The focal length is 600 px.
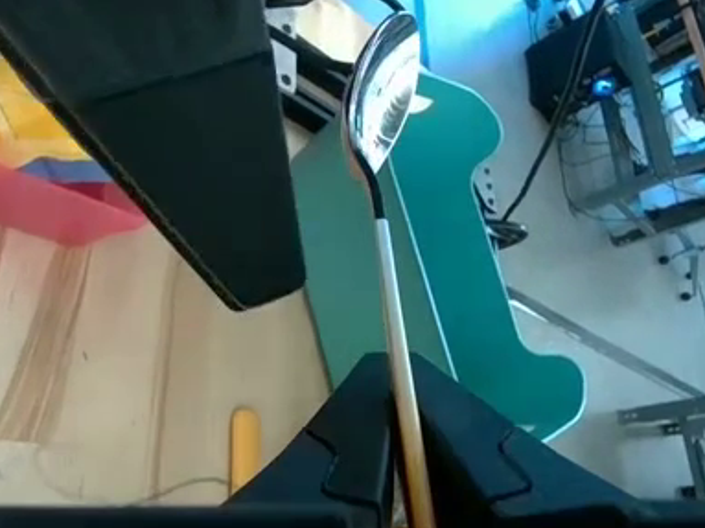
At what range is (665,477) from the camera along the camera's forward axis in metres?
3.08

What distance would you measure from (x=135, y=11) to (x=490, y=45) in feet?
11.26

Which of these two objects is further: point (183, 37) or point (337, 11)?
point (337, 11)

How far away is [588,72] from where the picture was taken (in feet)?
10.65

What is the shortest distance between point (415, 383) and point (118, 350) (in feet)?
0.92

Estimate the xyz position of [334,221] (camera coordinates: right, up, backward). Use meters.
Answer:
(-0.013, 0.029, -0.418)

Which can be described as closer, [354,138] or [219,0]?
[219,0]

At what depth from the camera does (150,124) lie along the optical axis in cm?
8.3

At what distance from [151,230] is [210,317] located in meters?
0.07

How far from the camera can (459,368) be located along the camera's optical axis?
0.54 metres

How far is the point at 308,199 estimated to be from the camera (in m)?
0.43

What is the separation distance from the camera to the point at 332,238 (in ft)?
1.38

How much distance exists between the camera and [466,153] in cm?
52.5

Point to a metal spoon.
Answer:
[385, 85]

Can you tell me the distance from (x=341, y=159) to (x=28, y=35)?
332 millimetres

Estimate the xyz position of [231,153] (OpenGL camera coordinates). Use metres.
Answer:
(-0.017, 0.016, -0.087)

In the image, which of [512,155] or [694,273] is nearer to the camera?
[512,155]

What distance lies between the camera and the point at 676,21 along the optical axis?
3.26 meters
